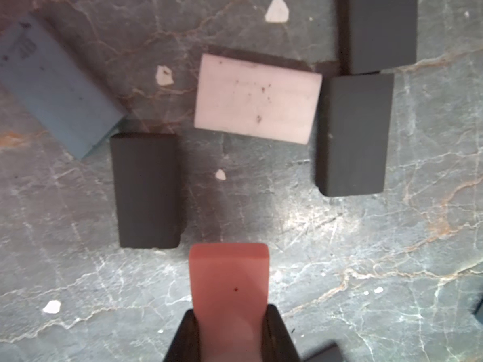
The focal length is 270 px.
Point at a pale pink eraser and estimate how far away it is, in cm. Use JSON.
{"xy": [255, 100], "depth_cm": 10.0}
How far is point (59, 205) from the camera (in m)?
0.12
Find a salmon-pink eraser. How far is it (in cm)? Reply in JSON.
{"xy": [229, 268], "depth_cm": 8.6}
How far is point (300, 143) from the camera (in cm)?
10.5
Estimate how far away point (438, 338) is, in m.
0.14
